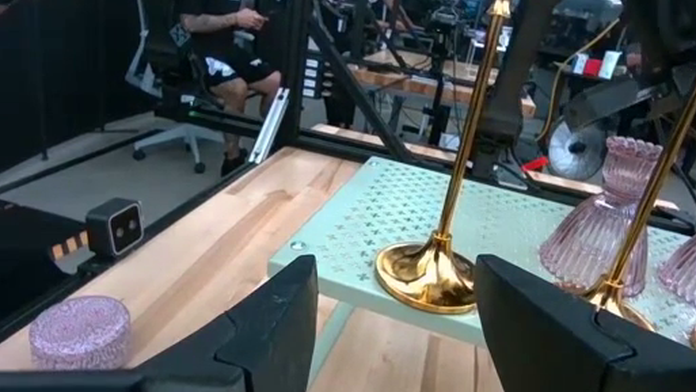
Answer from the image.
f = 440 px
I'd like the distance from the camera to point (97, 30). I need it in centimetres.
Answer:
About 292.2 cm
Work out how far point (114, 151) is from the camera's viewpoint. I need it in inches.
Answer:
About 114.7 in
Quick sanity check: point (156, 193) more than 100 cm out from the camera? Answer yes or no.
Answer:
Yes
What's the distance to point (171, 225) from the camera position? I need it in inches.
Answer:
About 21.0 in
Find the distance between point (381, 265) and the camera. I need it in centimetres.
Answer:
About 25.6 cm
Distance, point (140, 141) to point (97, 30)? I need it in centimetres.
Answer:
About 75.9 cm
